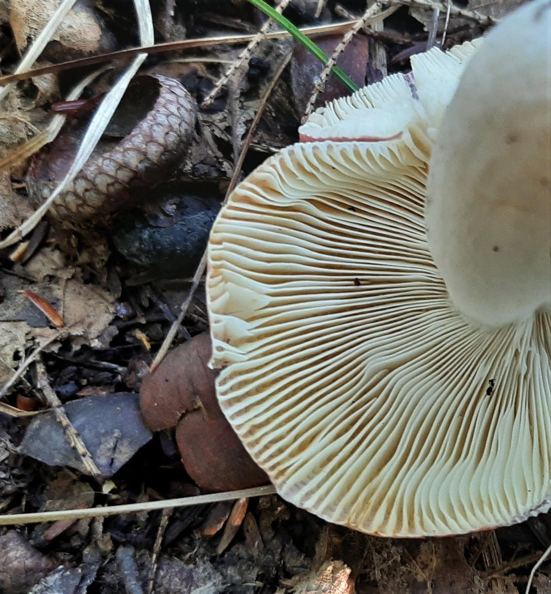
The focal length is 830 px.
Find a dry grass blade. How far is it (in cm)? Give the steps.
Pixel: (227, 191)
Edge pixels: (151, 372), (289, 52)
Size in pixels = √((289 - 151)² + (372 - 52)²) = 348 px
Physical size ≈ 4.5 cm
Depth = focal length · physical size / size in pixels = 830 · 4.5 / 348 = 10.7 cm
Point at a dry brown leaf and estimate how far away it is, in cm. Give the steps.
Pixel: (198, 419)
Edge pixels: (165, 356), (232, 488)
Size in pixels = √((232 - 165)² + (488 - 356)²) = 148 px
Physical size ≈ 1.8 cm
Depth = focal length · physical size / size in pixels = 830 · 1.8 / 148 = 10.1 cm
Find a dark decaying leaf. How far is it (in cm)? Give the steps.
Pixel: (95, 430)
Edge pixels: (20, 446), (143, 423)
Size in pixels = √((143 - 20)² + (446 - 423)²) = 125 px
Physical size ≈ 1.5 cm
Depth = focal length · physical size / size in pixels = 830 · 1.5 / 125 = 10.0 cm
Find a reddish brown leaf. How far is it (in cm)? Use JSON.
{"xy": [44, 308], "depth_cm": 10.7}
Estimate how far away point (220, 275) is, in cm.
8.8
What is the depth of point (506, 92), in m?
0.068
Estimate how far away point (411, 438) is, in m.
0.091
